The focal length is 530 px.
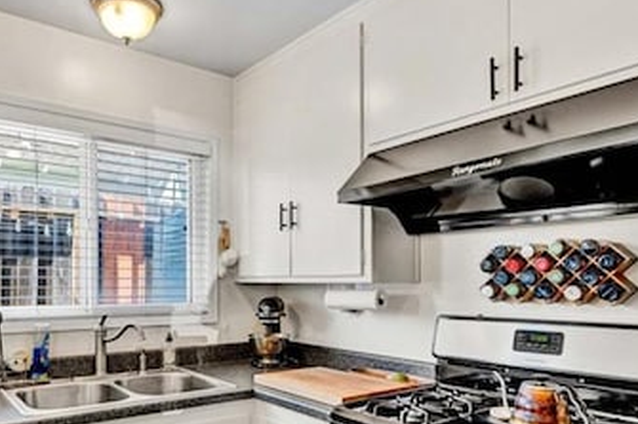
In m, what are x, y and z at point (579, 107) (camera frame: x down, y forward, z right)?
(-0.27, 1.59, 0.68)

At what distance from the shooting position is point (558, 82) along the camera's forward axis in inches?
67.4

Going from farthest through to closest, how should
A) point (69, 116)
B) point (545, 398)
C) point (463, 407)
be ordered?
point (69, 116)
point (463, 407)
point (545, 398)

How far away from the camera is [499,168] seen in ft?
5.40

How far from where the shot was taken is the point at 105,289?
246cm

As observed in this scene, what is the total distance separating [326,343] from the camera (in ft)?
8.91

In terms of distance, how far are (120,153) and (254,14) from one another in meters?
0.92

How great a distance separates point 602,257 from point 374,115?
94 cm

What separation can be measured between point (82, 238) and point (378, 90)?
1487 mm

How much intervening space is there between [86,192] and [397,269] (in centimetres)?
148

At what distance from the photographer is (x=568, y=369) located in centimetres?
182

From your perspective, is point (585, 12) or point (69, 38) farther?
point (69, 38)

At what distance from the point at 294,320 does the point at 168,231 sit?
847mm

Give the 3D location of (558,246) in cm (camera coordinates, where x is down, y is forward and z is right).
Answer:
(12, 191, 77)

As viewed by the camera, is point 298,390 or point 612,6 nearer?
point 612,6

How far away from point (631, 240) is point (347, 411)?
1022 millimetres

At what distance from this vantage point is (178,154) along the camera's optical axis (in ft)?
9.25

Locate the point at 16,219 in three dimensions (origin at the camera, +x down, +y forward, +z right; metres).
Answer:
(0.03, 2.21, -1.36)

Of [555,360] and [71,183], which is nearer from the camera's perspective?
[555,360]

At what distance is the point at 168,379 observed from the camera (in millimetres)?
2372

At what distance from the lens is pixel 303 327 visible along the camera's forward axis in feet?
9.37

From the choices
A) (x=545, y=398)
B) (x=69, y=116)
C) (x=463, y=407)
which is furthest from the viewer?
(x=69, y=116)

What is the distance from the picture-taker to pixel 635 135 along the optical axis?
142 cm
